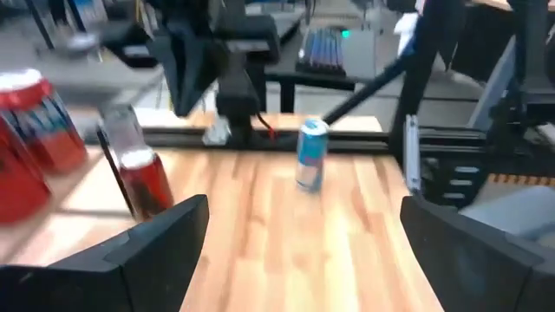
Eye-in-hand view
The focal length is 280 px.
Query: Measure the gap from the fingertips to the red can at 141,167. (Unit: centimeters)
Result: around 38.7 centimeters
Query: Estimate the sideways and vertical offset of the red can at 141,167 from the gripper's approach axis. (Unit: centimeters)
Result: left by 22.2 centimeters, down by 10.3 centimeters
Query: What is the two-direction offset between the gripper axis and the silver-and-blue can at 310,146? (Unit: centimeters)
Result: right by 4.2 centimeters, down by 9.4 centimeters
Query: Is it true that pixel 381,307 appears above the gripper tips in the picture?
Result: no
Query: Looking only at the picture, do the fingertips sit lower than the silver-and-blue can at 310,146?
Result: yes
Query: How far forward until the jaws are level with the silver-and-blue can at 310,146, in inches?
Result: around 14.7 inches
